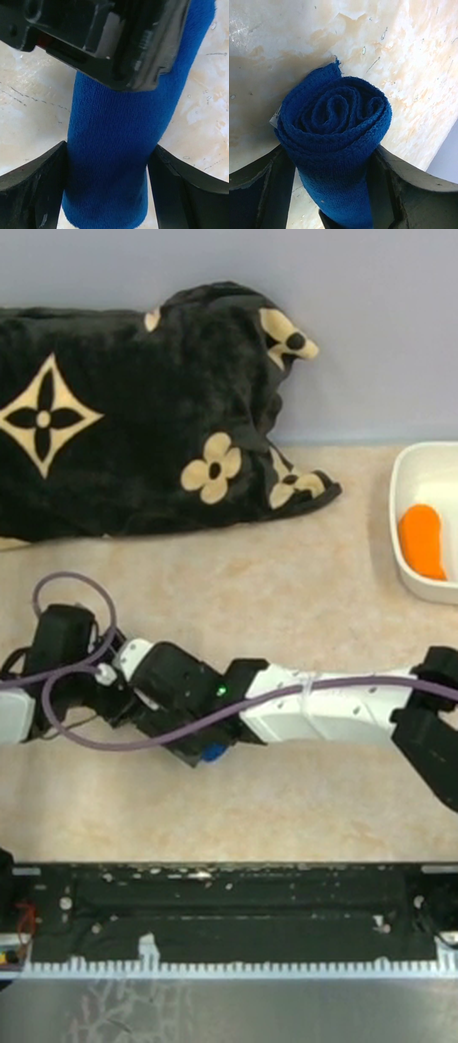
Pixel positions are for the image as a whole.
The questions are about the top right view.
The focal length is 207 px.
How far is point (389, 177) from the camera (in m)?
0.086
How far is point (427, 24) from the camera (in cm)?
21.1
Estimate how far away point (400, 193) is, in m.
0.072
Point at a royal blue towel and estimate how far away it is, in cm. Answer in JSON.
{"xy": [333, 124], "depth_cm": 12.0}
